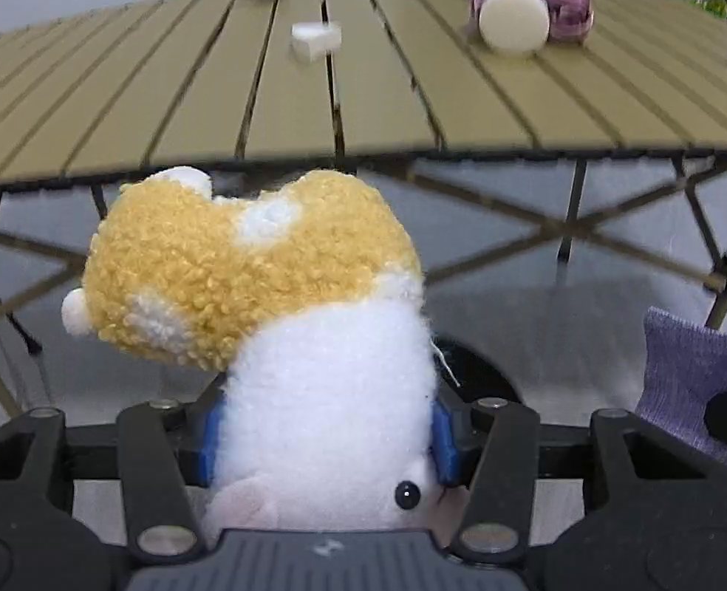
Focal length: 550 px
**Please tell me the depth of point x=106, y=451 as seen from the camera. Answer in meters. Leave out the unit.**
0.09

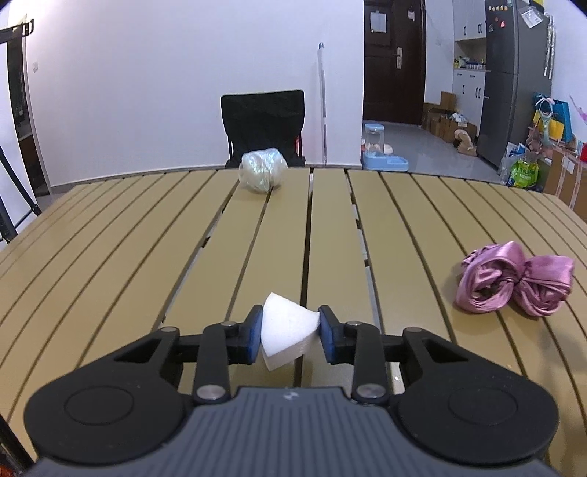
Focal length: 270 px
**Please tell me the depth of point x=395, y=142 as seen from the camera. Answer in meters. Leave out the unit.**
2.64

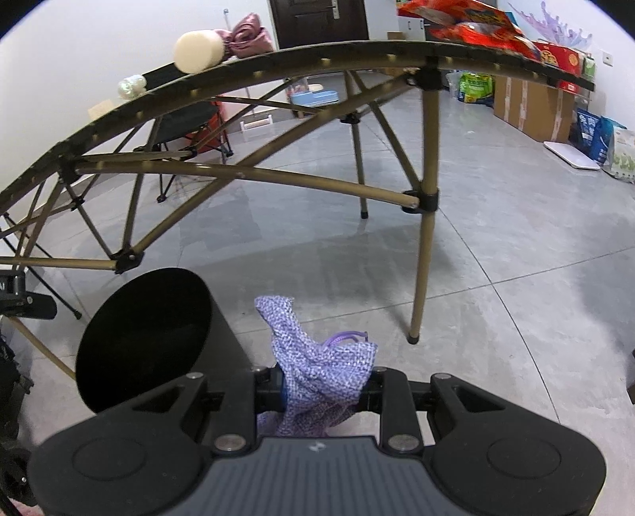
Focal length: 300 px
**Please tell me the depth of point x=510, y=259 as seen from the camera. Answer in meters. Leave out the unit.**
0.65

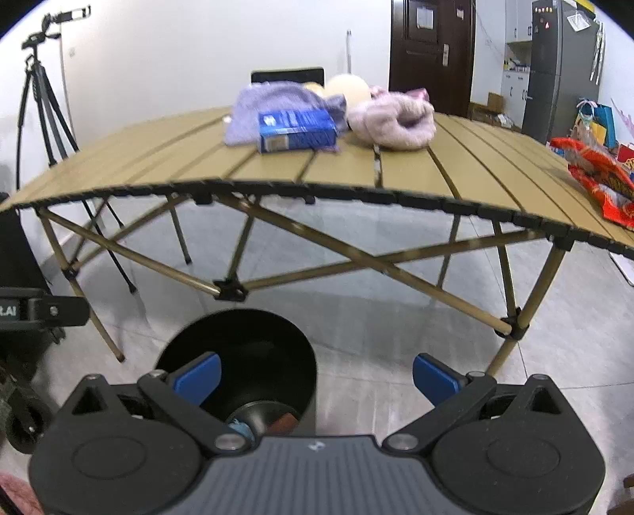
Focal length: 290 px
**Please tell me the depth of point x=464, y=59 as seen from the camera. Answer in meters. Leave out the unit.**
2.67

